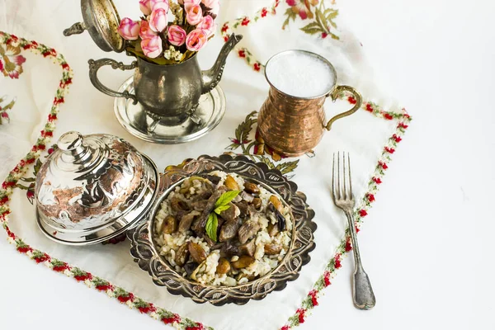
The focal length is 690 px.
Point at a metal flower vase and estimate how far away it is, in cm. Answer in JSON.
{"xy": [167, 85], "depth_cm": 86.3}
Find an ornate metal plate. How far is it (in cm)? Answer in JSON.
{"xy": [222, 291], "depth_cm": 74.2}
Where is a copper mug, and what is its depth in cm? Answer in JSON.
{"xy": [299, 113], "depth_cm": 85.8}
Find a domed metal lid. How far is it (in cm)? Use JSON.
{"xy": [92, 189], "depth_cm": 75.7}
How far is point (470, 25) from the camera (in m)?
1.153
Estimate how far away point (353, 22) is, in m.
1.093
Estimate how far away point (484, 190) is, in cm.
92.0
